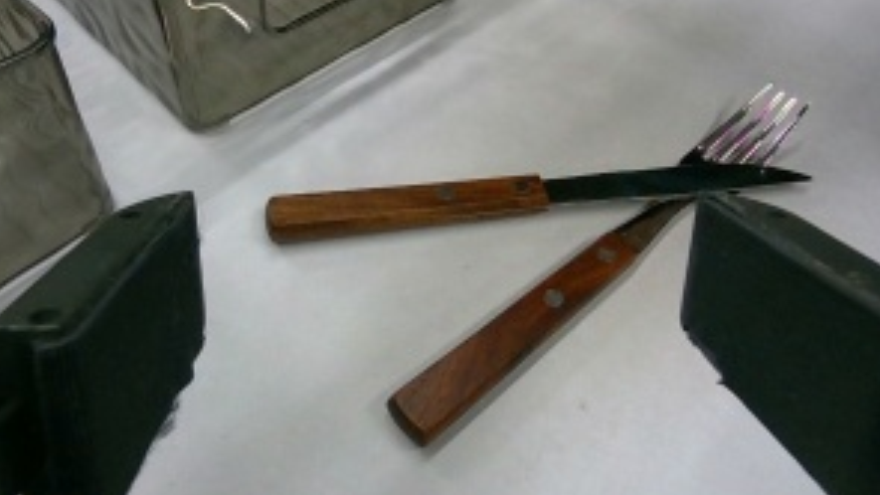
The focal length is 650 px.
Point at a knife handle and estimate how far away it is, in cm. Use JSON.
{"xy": [320, 216], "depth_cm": 21.6}
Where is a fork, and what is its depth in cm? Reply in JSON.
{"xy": [451, 383], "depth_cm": 18.3}
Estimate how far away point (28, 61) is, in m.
0.161
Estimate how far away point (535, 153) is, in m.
0.254
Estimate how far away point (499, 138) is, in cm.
25.8
